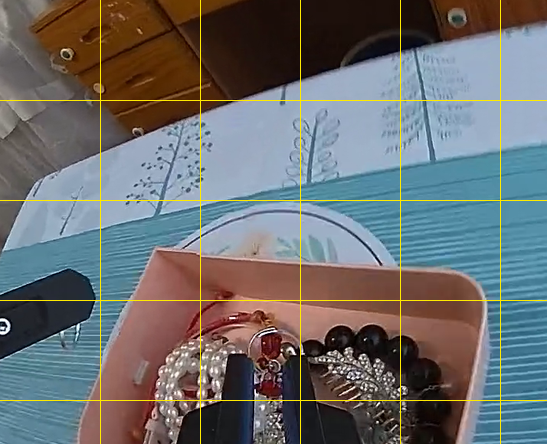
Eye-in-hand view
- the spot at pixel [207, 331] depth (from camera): 10.4 inches
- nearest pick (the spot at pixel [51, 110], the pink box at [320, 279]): The pink box at [320, 279]
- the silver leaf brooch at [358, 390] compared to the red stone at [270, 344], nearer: The silver leaf brooch
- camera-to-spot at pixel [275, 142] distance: 13.6 inches
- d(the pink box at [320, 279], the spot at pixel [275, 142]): 6.3 inches
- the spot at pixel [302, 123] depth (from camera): 13.5 inches
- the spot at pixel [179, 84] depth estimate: 41.1 inches
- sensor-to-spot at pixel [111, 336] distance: 12.1 inches
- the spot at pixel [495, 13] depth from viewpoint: 27.9 inches
